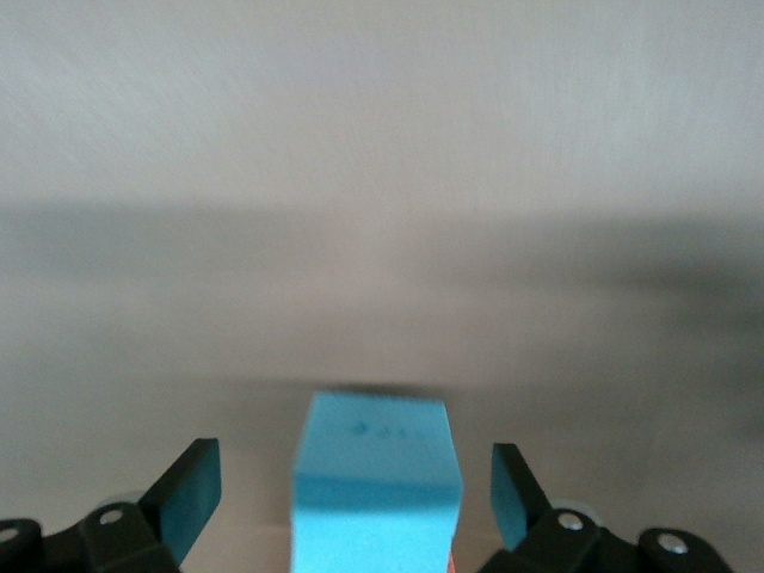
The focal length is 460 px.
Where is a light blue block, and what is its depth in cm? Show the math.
Location: (376, 482)
Edges: (293, 481), (462, 484)
Size in the image = √((462 - 293)² + (484 - 481)²) = 169 px
Actual size ≈ 5.9 cm
Distance = focal length × actual size / size in the image = 460 × 5.9 / 169 = 16.1 cm
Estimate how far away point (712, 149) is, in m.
0.18
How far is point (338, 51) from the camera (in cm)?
17.5
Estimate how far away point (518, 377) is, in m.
0.21
